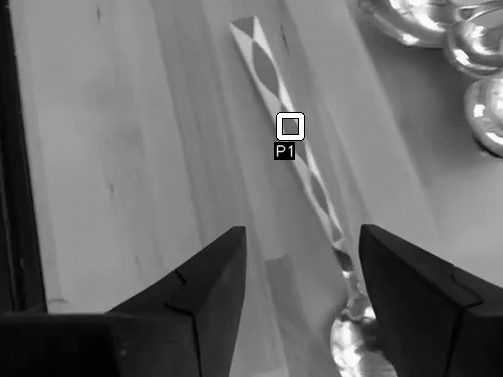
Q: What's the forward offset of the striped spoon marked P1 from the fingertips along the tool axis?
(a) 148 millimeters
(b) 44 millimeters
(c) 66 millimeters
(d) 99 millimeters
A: c
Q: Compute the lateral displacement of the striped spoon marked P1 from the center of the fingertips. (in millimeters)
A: left by 5 millimeters
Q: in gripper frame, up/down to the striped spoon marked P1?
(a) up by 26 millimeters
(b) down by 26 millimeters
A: a
